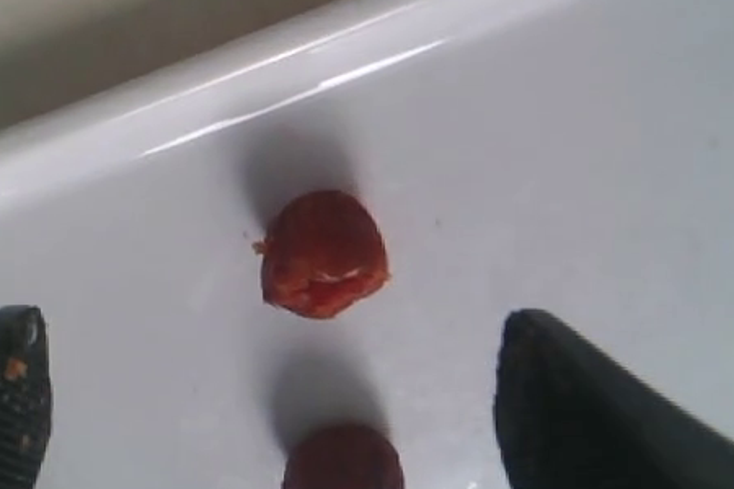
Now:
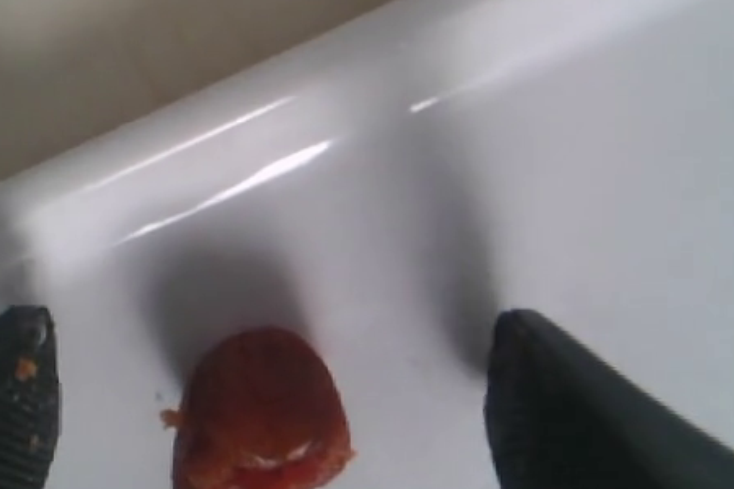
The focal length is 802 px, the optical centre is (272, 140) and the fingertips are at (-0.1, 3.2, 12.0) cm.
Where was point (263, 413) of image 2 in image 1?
[328, 246]
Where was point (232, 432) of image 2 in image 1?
[305, 258]
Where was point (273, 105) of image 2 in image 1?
[336, 34]
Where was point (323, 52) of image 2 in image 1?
out of view
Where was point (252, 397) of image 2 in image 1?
[321, 235]
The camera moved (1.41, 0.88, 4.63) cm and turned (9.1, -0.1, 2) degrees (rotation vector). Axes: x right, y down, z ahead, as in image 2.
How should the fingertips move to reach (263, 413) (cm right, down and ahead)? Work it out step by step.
In image 1: (328, 246)
Lens distortion: small
Corrected for the turn = (328, 246) rotated by (-9.1, 0.1, -2) degrees = (337, 377)
Shift in x = 337 - 263 = 74 px
Pixels from centre = 337 - 272 = 65 px
Depth = (focal length · move right - pixels from centre · move ahead) / shift = (802 · 1.41 - 65 · 4.63) / 74 = (1130.82 - 300.95) / 74 = 829.87 / 74 = 11.2 cm
Right of the camera = (x - centre x) · depth / focal length = (263 - 272) · 11.2 / 802 = -0.1 cm
Down from the camera = (y - centre y) · depth / focal length = (413 - 140) · 11.2 / 802 = 3.8 cm
Offset = (right, down, depth) - fingertips = (-0.1, 3.8, 11.2) - (-0.1, 3.2, 12.0) = (0.0, 0.6, -0.8) cm
Between the fingers? yes
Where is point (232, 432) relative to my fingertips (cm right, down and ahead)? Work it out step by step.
In image 1: (305, 258)
Lens distortion: small
Corrected for the turn = (305, 258) rotated by (-9.1, 0.1, -2) degrees = (314, 391)
Shift in x = 314 - 232 = 82 px
Pixels from centre = 314 - 272 = 42 px
Depth = (focal length · move right - pixels from centre · move ahead) / shift = (802 · 1.41 - 42 · 4.63) / 82 = (1130.82 - 194.46) / 82 = 936.36 / 82 = 11.4 cm
Right of the camera = (x - centre x) · depth / focal length = (232 - 272) · 11.4 / 802 = -0.6 cm
Down from the camera = (y - centre y) · depth / focal length = (432 - 140) · 11.4 / 802 = 4.2 cm
Offset = (right, down, depth) - fingertips = (-0.6, 4.2, 11.4) - (-0.1, 3.2, 12.0) = (-0.5, 1.0, -0.6) cm
Between the fingers? yes
